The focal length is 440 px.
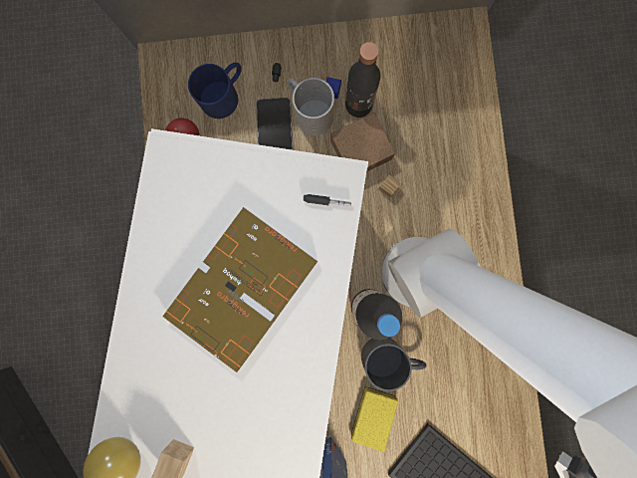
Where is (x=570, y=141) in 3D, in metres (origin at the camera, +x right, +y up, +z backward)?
(0.989, 0.380, -1.712)

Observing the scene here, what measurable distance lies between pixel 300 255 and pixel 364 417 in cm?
44.9

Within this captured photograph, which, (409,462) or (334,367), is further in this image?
(409,462)

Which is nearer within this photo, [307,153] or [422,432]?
[307,153]

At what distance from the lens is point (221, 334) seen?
0.582 meters

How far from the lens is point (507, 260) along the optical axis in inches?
36.07

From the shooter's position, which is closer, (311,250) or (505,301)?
(505,301)

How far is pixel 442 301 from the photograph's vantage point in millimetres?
606

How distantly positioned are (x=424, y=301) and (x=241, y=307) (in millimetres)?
298

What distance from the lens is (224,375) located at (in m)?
0.594

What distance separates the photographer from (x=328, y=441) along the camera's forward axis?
87.9cm

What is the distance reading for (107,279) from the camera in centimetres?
171.5

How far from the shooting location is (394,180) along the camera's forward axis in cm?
90.2

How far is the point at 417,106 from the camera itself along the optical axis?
0.943 metres

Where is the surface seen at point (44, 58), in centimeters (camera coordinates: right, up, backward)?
(-111.9, 73.7, -178.3)

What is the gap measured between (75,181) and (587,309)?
206.1 cm

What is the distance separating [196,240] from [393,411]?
1.748 ft
